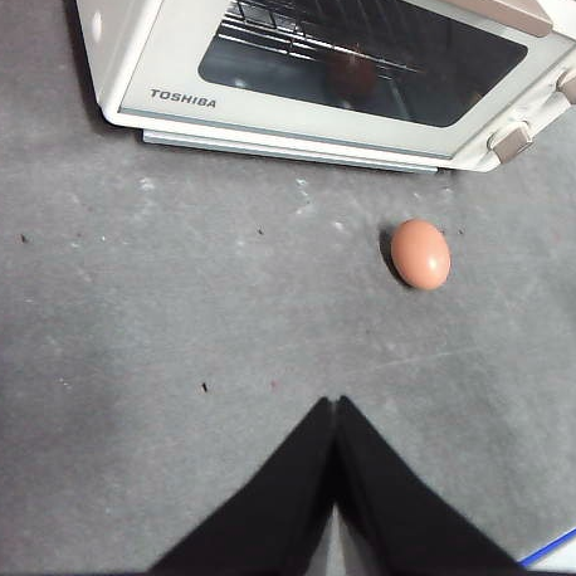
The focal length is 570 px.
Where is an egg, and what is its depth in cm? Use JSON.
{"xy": [420, 252], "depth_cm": 43.8}
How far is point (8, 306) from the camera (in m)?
0.284
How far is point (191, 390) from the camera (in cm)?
31.6
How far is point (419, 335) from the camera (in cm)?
43.5
